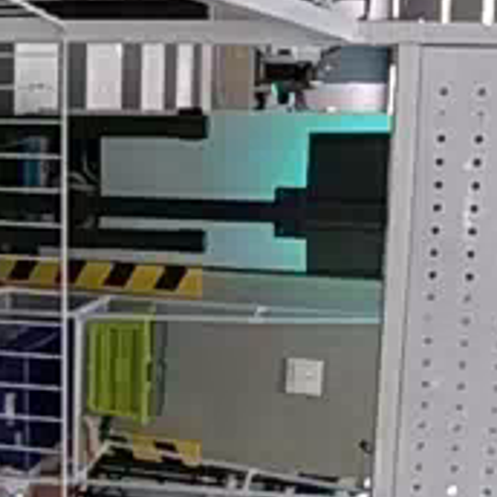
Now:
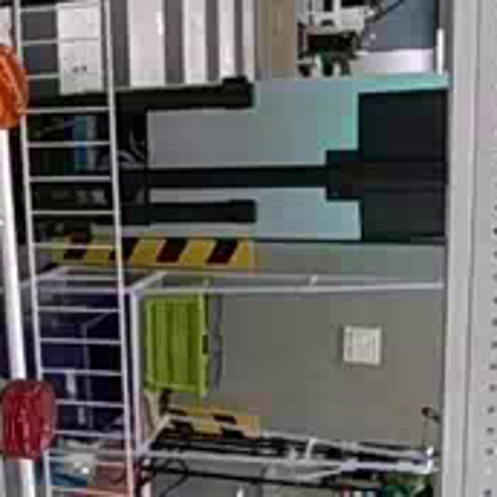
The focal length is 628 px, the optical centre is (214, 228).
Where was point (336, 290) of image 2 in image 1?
[280, 321]
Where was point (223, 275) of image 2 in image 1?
[170, 302]
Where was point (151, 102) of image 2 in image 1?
[106, 127]
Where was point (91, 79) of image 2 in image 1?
[45, 97]
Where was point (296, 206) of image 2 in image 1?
[244, 239]
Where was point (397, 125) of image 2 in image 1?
[345, 167]
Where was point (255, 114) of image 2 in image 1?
[208, 146]
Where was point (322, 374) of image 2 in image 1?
[264, 404]
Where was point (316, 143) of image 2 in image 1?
[267, 178]
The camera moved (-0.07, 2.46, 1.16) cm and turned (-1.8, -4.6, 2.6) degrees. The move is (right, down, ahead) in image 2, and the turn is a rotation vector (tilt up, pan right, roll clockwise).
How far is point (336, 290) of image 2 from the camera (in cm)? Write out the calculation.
Match in image 1: (280, 321)
Lens distortion: small
Without the rotation = (280, 321) rotated by (1.8, 4.6, -2.6) degrees = (335, 298)
Disparity in y = 298 - 290 = 8 px, too small to triangulate
Depth: about 210.0 cm
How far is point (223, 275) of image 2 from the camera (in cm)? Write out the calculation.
Match in image 1: (170, 302)
Lens distortion: small
Without the rotation = (170, 302) rotated by (1.8, 4.6, -2.6) degrees = (223, 283)
Disparity in y = 283 - 275 = 8 px, too small to triangulate
Depth: about 215.4 cm
